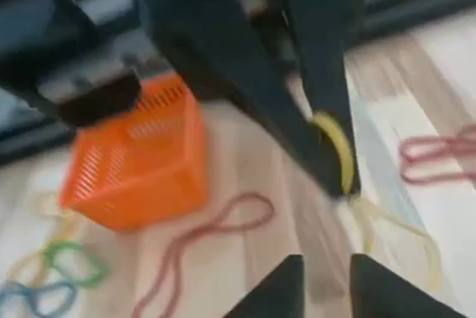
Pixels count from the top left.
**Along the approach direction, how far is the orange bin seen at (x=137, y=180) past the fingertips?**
I'd say 18.7 centimeters.

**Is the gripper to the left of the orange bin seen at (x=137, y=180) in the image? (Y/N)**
N.

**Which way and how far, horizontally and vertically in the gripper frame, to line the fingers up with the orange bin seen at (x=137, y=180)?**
The gripper should go 12.7 centimeters to the left and 3.3 centimeters down.

